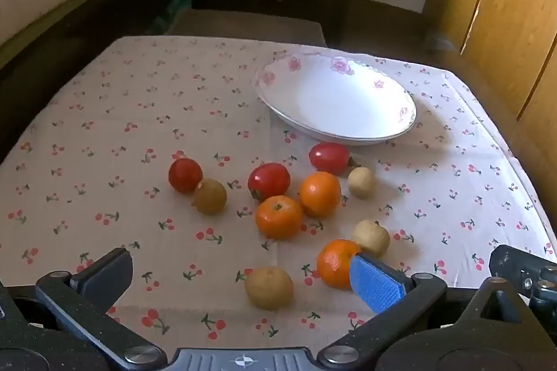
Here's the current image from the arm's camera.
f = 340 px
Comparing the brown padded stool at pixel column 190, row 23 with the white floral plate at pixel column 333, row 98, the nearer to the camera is the white floral plate.
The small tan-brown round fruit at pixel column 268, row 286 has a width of 1.2 inches.
